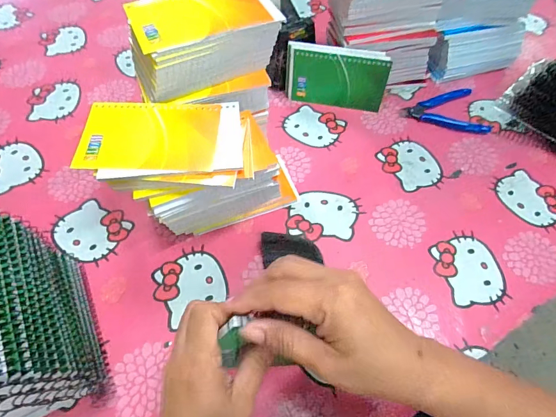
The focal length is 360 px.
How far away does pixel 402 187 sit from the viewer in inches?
18.12

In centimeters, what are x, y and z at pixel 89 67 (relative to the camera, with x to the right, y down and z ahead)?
(-30.3, -22.6, 58.0)

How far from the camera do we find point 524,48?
0.634 m

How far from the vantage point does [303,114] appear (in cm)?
52.9

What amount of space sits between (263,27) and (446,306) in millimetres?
345

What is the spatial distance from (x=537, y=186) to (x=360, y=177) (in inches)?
8.97

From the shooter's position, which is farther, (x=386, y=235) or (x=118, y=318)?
(x=386, y=235)

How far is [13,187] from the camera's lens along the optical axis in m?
0.454

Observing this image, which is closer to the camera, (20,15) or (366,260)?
(366,260)

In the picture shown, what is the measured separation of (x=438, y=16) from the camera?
0.486m

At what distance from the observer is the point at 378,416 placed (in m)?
0.326

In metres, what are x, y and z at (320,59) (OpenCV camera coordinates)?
(0.058, -0.201, 0.487)

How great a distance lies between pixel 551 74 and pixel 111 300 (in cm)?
64.1

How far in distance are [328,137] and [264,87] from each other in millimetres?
136

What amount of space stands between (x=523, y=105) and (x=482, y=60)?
0.097 meters

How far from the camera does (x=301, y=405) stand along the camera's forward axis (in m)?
0.331

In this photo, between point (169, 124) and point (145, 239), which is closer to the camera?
point (169, 124)

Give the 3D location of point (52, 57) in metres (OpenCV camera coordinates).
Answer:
(-0.367, -0.246, 0.590)

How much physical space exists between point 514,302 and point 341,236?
0.638ft

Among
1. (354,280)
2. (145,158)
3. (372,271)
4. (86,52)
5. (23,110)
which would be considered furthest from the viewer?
(86,52)

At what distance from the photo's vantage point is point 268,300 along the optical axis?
22.2 cm

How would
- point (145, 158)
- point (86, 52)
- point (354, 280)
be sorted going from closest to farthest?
point (354, 280), point (145, 158), point (86, 52)

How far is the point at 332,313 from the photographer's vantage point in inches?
8.09
